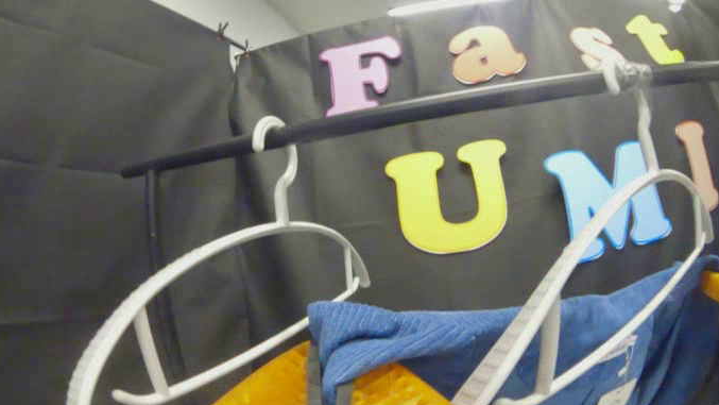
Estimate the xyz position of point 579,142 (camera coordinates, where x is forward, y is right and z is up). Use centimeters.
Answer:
(77.2, 60.3, 15.9)

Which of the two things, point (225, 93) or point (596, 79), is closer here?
point (596, 79)

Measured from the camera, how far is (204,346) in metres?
0.827

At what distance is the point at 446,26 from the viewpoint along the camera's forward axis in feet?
3.275

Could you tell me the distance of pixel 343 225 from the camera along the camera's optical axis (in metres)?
0.945

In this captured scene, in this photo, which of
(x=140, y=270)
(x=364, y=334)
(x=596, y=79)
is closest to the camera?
(x=364, y=334)

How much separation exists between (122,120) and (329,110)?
646mm

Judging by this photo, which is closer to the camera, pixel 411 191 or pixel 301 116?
pixel 411 191

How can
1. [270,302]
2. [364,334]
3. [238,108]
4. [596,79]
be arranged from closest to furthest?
[364,334], [596,79], [270,302], [238,108]

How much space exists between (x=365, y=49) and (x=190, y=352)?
3.980 feet

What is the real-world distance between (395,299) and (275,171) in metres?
0.552

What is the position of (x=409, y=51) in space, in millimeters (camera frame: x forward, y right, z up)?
(1017, 179, 559)

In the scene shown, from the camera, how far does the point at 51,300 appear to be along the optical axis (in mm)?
496

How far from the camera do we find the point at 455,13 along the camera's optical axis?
99.7cm

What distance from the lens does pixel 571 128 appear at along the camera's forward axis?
0.786 metres

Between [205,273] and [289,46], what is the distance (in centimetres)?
97.7

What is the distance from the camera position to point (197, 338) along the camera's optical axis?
2.673ft

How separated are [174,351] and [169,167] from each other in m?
0.248

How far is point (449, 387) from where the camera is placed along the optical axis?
13.1cm

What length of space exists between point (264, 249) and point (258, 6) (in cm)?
208.6

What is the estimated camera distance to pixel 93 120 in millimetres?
663

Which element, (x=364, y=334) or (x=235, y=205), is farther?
(x=235, y=205)

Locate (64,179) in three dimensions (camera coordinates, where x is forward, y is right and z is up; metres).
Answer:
(0.577, -0.689, 0.039)
